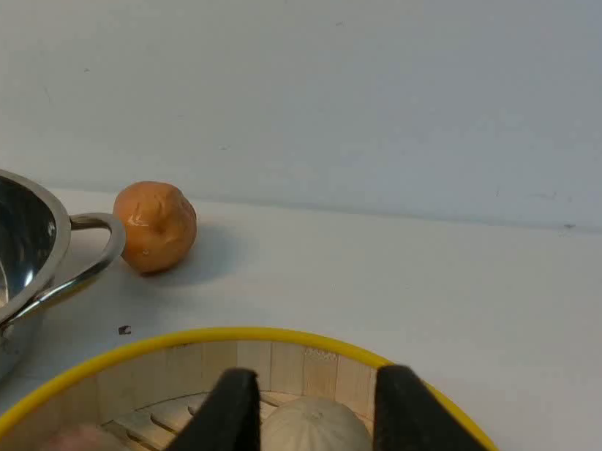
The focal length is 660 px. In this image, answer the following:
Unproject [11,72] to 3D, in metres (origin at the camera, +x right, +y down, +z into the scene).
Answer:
(-0.256, -0.135, 0.593)

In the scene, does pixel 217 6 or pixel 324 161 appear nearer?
pixel 217 6

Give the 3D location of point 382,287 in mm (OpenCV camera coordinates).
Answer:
(61, 47, 496)

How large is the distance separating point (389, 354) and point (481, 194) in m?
0.226

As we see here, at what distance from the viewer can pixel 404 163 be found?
58.9 centimetres

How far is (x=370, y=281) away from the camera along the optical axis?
504 millimetres

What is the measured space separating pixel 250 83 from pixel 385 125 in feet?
0.398

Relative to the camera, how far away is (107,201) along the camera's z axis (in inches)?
24.16

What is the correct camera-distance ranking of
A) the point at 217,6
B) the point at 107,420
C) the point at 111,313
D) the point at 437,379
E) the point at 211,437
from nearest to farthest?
the point at 211,437 < the point at 107,420 < the point at 437,379 < the point at 111,313 < the point at 217,6

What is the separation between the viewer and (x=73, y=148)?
62.3 cm

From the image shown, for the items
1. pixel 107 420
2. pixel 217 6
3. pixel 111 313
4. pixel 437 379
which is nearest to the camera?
pixel 107 420

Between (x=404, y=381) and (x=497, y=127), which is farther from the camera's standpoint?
(x=497, y=127)

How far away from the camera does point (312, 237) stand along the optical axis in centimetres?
56.2

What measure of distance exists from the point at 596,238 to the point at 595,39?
16.8 centimetres

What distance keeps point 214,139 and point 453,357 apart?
0.974 ft

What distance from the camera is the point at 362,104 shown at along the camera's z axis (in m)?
0.567

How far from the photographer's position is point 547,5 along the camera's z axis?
0.512m

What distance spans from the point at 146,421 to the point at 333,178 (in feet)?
1.045

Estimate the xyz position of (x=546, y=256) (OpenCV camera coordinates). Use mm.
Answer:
(201, 25, 546)

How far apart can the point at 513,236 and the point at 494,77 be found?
5.37 inches

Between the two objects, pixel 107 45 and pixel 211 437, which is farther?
pixel 107 45

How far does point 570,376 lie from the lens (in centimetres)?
41.3

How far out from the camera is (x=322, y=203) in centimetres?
61.8
